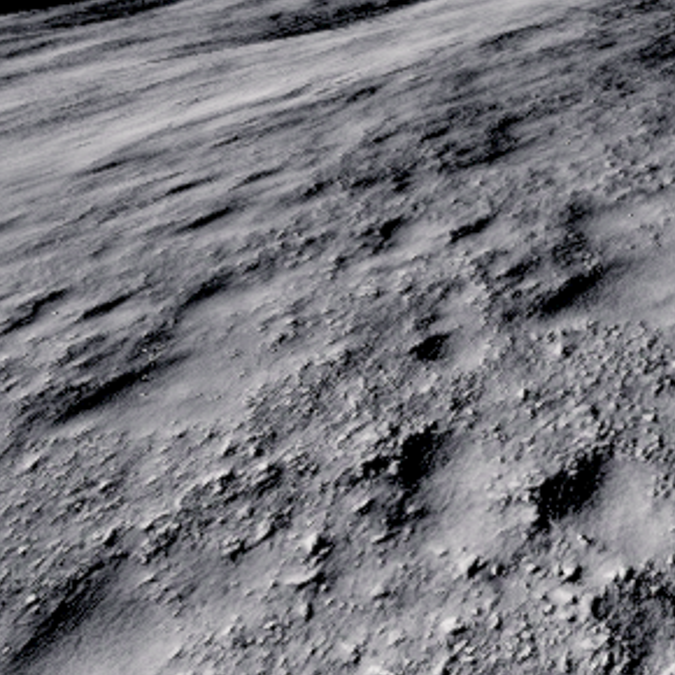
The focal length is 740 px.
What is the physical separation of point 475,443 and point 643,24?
585 inches

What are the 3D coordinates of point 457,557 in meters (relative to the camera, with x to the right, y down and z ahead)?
(0.67, 1.16, 4.18)

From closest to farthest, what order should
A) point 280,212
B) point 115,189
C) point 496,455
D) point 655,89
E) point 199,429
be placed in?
1. point 496,455
2. point 199,429
3. point 280,212
4. point 655,89
5. point 115,189

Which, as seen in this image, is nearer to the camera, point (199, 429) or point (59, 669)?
point (59, 669)

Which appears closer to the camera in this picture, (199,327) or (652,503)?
(652,503)

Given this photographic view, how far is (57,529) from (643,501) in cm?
375

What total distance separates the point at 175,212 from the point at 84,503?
246 inches

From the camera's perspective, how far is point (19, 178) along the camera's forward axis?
1541 cm

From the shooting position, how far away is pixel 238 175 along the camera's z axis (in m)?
12.0

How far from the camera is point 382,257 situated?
787cm

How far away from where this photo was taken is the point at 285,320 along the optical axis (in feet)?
23.5

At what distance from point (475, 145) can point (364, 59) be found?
1059 cm

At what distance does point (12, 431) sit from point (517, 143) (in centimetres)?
723

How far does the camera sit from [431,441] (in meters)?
5.07

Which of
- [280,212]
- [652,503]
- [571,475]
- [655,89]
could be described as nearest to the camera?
[652,503]

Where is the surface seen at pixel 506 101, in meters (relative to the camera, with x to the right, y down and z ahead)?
(2.96, -4.16, 12.37)

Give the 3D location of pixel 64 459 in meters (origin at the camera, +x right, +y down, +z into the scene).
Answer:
(-2.04, 0.87, 6.07)

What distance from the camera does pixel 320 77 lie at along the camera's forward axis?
1853 centimetres

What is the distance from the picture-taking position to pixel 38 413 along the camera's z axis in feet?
22.4

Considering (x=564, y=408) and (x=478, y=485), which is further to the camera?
(x=564, y=408)

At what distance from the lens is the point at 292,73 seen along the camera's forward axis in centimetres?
2022

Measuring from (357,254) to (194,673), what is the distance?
16.0 feet

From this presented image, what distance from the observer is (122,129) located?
703 inches
